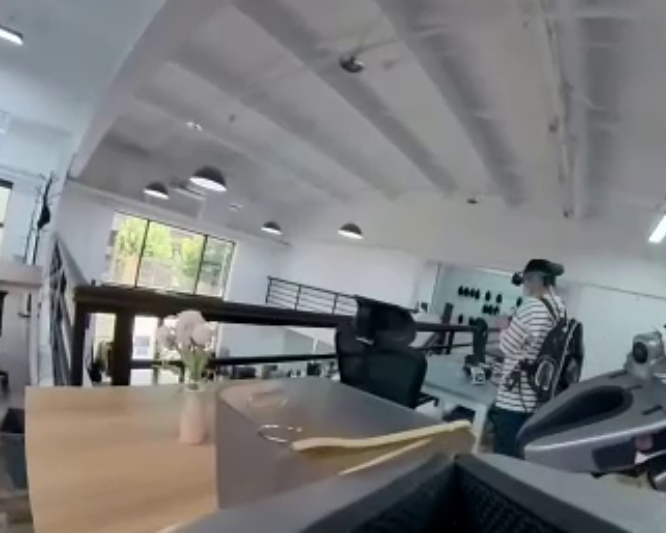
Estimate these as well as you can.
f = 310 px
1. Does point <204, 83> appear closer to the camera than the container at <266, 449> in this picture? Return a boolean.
False
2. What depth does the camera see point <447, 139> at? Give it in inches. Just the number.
177.3
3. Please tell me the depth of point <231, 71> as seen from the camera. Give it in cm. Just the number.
418.1
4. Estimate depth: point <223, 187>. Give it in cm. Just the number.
447.7
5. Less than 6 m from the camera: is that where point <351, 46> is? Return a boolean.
True
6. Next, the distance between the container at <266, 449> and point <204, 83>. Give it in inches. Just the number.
206.8
